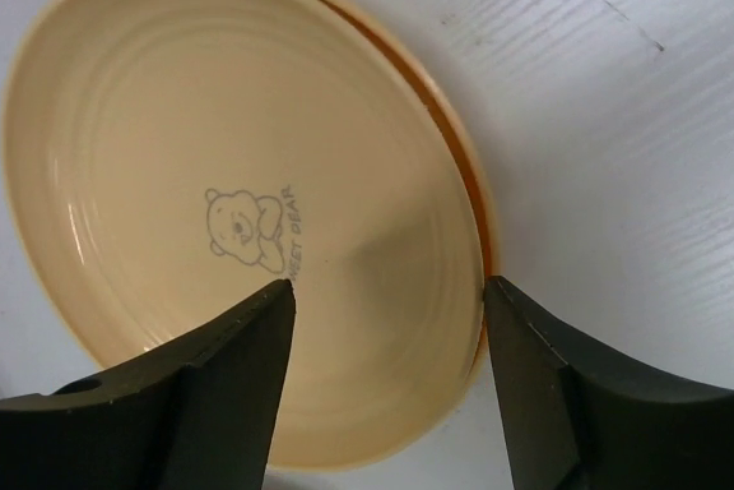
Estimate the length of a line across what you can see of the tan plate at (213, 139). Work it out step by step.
Actual size ≈ 19.1 cm
Opposite edges: (13, 67), (478, 339)
Size in pixels = √((478 − 13)² + (339 − 67)²) = 539 px
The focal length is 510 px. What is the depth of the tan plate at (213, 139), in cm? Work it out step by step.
Depth = focal length × actual size / size in pixels = 510 × 19.1 / 539 = 18.1 cm
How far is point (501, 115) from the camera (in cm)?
16.5
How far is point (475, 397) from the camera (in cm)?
20.7
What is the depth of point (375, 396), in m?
0.207
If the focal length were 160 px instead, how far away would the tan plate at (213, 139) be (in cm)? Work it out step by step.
Depth = focal length × actual size / size in pixels = 160 × 19.1 / 539 = 5.7 cm
